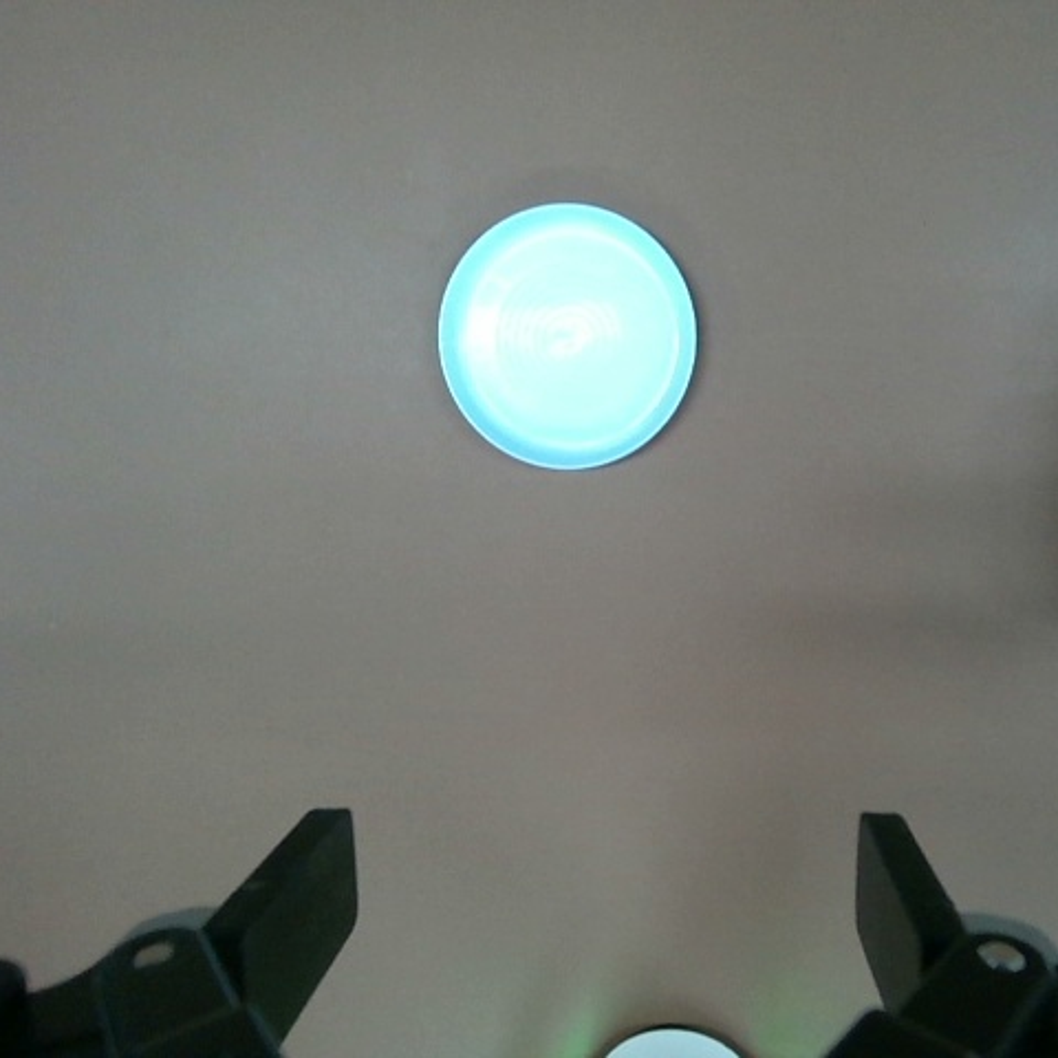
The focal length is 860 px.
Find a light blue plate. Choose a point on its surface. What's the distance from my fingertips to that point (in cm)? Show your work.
Where the fingertips would meet: pixel (605, 861), depth ≈ 16.4 cm
Light blue plate: pixel (567, 336), depth ≈ 61.6 cm
Ahead = object depth − fingertip depth = 61.6 − 16.4 = 45.2 cm
Right of the fingertips ≈ -5.6 cm
Down from the fingertips ≈ -20.8 cm
Distance = √(ahead² + right² + down²) = √(45.2² + (-5.6)² + (-20.8)²) = 50.1 cm
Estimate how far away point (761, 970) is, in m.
0.703
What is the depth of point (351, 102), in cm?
60.5
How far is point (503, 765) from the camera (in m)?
0.685
